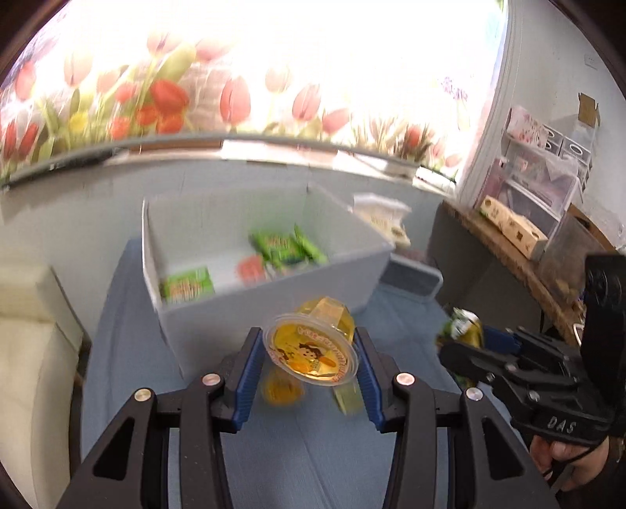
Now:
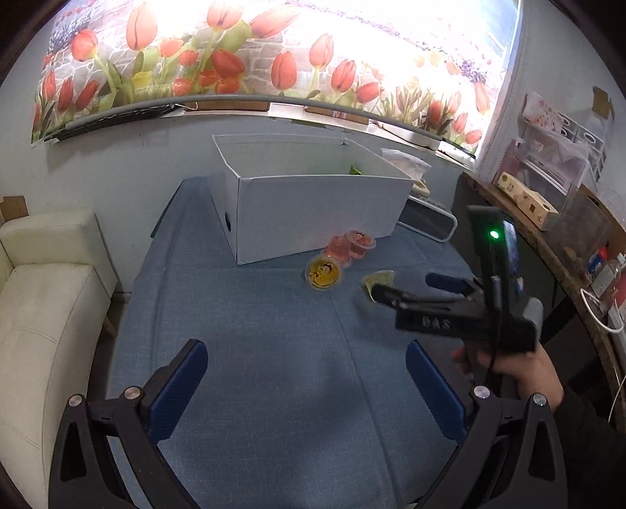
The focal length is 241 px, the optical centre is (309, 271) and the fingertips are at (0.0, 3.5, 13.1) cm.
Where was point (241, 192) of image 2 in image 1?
[162, 322]
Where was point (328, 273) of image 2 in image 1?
[289, 392]
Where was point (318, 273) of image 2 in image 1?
[276, 392]
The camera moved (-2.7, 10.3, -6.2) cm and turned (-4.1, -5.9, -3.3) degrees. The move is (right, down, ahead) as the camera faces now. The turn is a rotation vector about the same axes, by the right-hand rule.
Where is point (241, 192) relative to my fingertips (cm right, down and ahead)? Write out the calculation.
Match in image 1: (162, 322)
Lens distortion: too large to triangulate
Depth ≈ 23.3 cm
Right of the camera ≈ -7.0 cm
Down from the camera ≈ -8.2 cm
Offset = (right, down, depth) - fingertips = (-7.0, -8.2, 23.3) - (0.0, 3.5, 13.1) = (-7.0, -11.7, 10.2) cm
If I closed now, would that point be between the fingertips? no
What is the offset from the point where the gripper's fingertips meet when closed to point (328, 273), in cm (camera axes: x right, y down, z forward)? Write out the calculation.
Match in image 1: (289, 392)
Lens distortion: too large to triangulate
Depth ≈ 29.4 cm
Right of the camera = (x - centre x) × depth / focal length = (328 - 309) × 29.4 / 241 = 2.3 cm
Down from the camera = (y - centre y) × depth / focal length = (273 - 271) × 29.4 / 241 = 0.2 cm
Offset = (right, down, depth) - fingertips = (2.3, 0.2, 29.4) - (0.0, 3.5, 13.1) = (2.3, -3.3, 16.3) cm
If I closed now, would that point be between the fingertips? no
